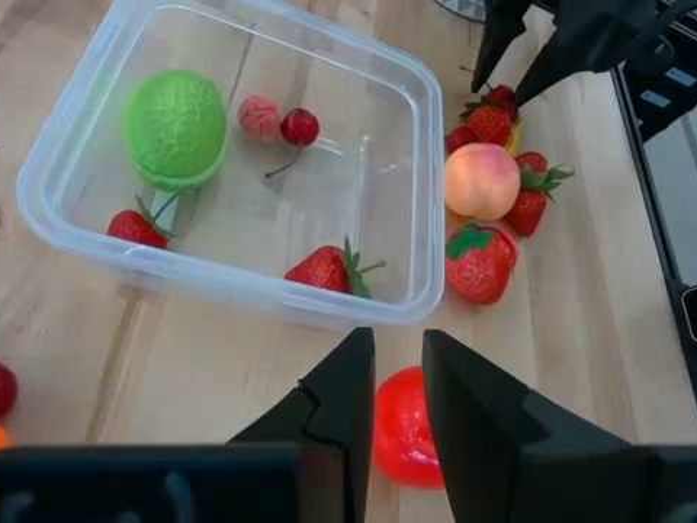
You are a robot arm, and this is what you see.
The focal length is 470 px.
Input: For my depth test, please say which of the spot at (x=61, y=22) and the spot at (x=620, y=279) is the farther object.
Output: the spot at (x=620, y=279)
Input: For my depth test, please say which of the spot at (x=530, y=71) and the spot at (x=111, y=433) is the farther object.
Output: the spot at (x=530, y=71)
Input: For my depth test, please say which of the spot at (x=652, y=230) and the spot at (x=420, y=221) is the farther object.
Output: the spot at (x=652, y=230)
Input: What's the z-distance of the spot at (x=532, y=90) from the camera (cm)?
Output: about 37.6 cm
Input: What distance separates the spot at (x=620, y=279) from the spot at (x=532, y=90) (cm)?
Output: about 16.5 cm
